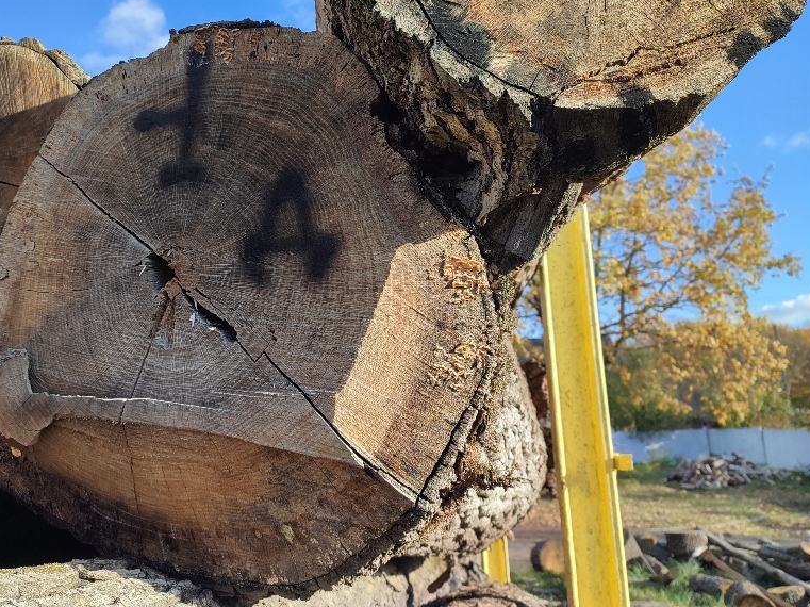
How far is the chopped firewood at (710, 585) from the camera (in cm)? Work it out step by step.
Edge pixels: (689, 578), (727, 589)
Actual size ≈ 29.4 cm
Size in the image = √((727 − 689)² + (589 − 578)²) = 40 px
Focal length ≈ 760 px
Distance from the camera = focal length × actual size ÷ size in the image = 760 × 29.4 ÷ 40 = 558.6 cm
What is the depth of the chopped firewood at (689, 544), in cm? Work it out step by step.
Edge pixels: (666, 546), (708, 542)
Actual size ≈ 36.6 cm
Size in the image = √((708 − 666)² + (546 − 542)²) = 42 px
Distance from the camera = focal length × actual size ÷ size in the image = 760 × 36.6 ÷ 42 = 662.3 cm
